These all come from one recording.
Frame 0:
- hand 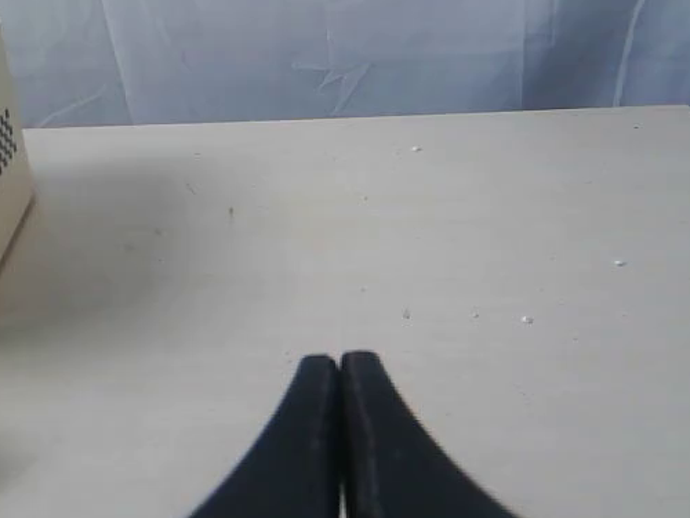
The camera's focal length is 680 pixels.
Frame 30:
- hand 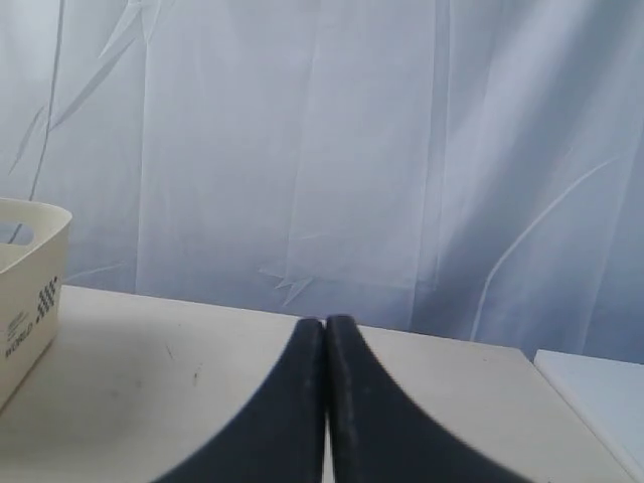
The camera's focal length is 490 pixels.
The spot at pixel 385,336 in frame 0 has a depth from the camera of 411 millimetres.
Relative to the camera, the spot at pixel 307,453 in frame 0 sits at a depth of 86 millimetres.
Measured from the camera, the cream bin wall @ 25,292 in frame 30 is 431 millimetres away.
